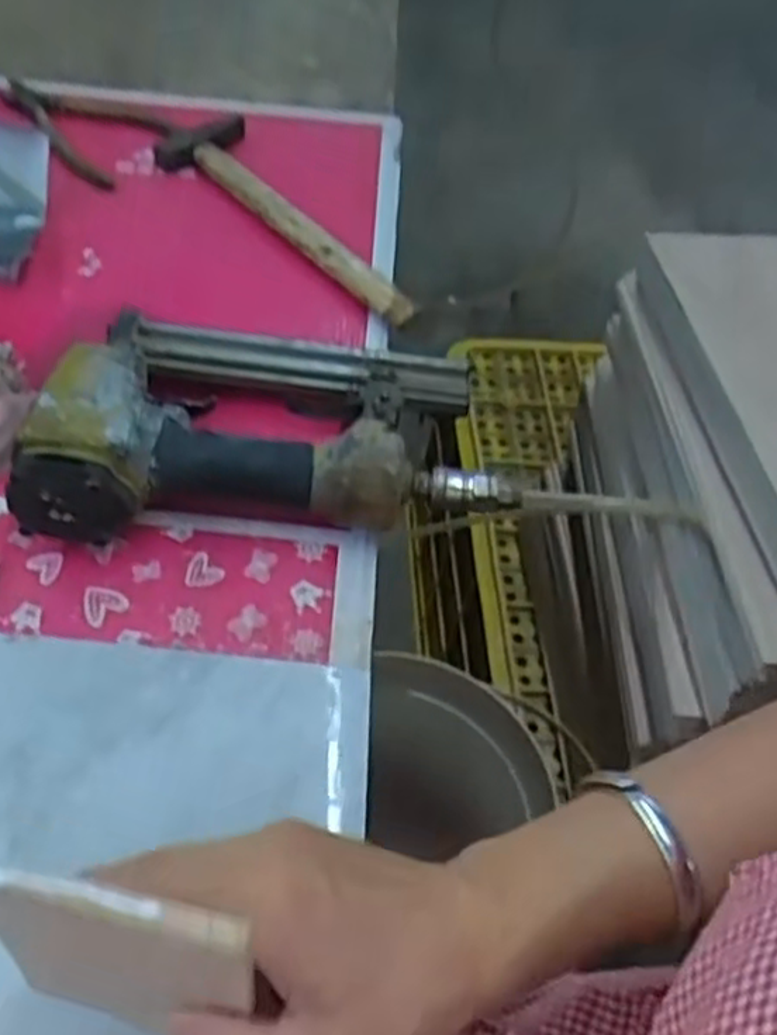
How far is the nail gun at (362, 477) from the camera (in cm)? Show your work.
Edges: (28, 416), (418, 471)
Actual size: about 21.5 cm
Size in pixels = sqrt((418 - 28)^2 + (471 - 416)^2) = 394 px
Focal length: about 950 px
Depth = focal length * actual size / size in pixels = 950 * 21.5 / 394 = 51.8 cm
